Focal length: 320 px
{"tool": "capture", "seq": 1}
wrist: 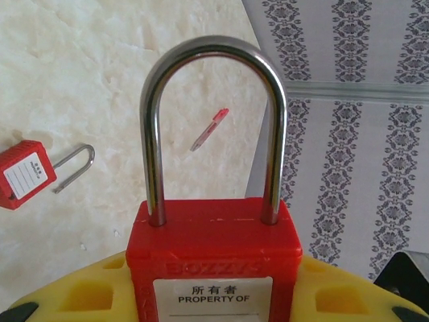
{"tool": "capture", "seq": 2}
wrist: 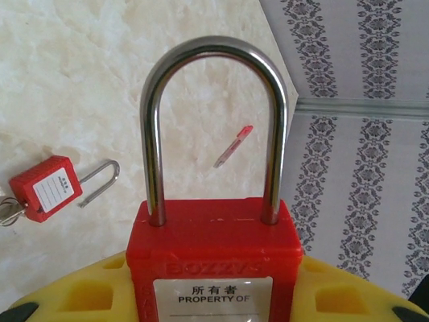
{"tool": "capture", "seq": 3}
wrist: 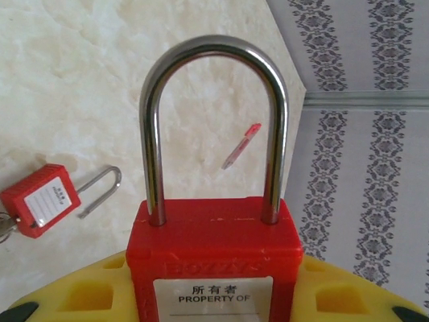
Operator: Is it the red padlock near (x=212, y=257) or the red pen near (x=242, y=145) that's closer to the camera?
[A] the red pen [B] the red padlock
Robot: [B] the red padlock
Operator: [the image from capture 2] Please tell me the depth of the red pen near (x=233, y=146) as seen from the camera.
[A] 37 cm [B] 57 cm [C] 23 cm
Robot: [B] 57 cm
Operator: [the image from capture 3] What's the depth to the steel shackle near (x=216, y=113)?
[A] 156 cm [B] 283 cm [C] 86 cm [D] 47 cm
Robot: [D] 47 cm
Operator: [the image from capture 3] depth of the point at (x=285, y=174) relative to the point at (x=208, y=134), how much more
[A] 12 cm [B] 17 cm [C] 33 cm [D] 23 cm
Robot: [C] 33 cm
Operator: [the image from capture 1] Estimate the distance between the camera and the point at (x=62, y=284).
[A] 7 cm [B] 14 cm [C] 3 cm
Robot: [A] 7 cm
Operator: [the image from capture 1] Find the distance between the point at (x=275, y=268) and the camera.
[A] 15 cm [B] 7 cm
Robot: [B] 7 cm
